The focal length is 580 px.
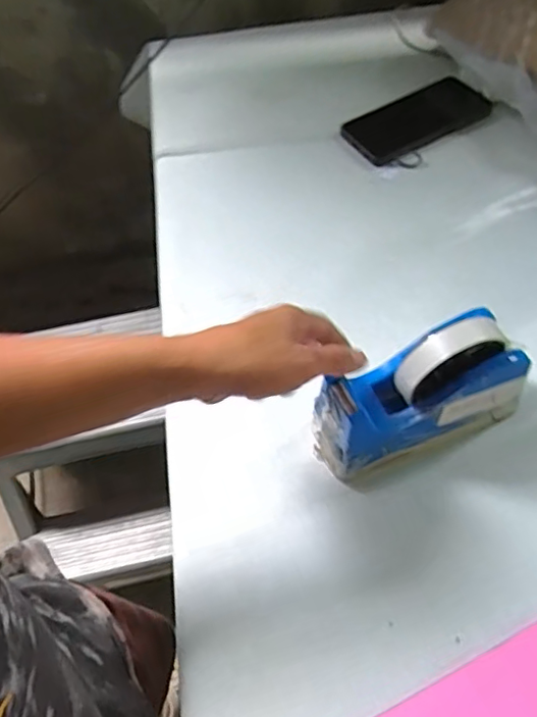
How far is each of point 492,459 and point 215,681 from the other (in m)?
0.263

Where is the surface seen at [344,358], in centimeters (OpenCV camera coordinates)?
(5.0, 0.0, 38.1)

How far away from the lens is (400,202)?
2.047ft

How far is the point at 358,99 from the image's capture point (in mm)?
715

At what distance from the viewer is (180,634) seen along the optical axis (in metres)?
0.406

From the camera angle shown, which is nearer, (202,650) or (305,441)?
(202,650)

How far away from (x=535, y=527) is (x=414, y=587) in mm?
103

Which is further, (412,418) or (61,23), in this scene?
(61,23)

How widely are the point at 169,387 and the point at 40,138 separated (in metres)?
0.930

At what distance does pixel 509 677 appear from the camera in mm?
386

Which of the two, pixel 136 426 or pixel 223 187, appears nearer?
pixel 223 187

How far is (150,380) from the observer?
0.332m

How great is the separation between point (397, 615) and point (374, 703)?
0.056 metres

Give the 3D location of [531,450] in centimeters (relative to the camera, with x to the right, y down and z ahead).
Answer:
(21.1, 7.3, 47.2)

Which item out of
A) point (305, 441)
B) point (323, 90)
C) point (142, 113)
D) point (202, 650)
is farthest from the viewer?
point (142, 113)

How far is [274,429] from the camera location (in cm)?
49.0

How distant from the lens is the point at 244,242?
2.020 feet

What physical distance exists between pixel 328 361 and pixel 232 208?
0.321 m

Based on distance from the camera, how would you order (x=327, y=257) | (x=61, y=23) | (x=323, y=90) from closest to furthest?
(x=327, y=257)
(x=323, y=90)
(x=61, y=23)

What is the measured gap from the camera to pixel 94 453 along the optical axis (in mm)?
1015

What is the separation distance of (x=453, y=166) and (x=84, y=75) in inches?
26.45

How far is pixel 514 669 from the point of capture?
388mm

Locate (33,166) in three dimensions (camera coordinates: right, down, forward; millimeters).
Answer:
(-458, -373, 1123)
